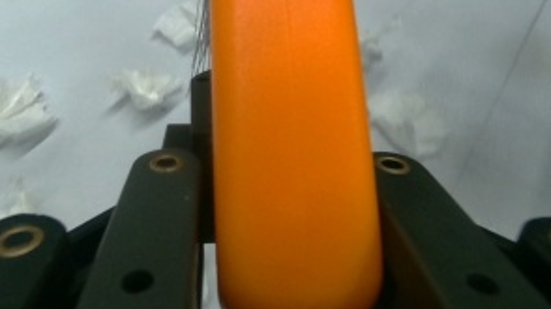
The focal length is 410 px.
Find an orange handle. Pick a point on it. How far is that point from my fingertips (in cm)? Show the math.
Where the fingertips would meet: pixel (246, 124), depth ≈ 10.8 cm
Orange handle: pixel (291, 150), depth ≈ 7.2 cm
Ahead = object depth - fingertip depth = 7.2 - 10.8 = -3.6 cm
Right of the fingertips ≈ 0.6 cm
Down from the fingertips ≈ 0.6 cm
Total distance = √(ahead² + right² + down²) = √((-3.6)² + 0.6² + 0.6²) = 3.7 cm
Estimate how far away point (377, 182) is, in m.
0.079
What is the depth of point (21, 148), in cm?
21.1
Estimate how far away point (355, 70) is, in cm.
7.8
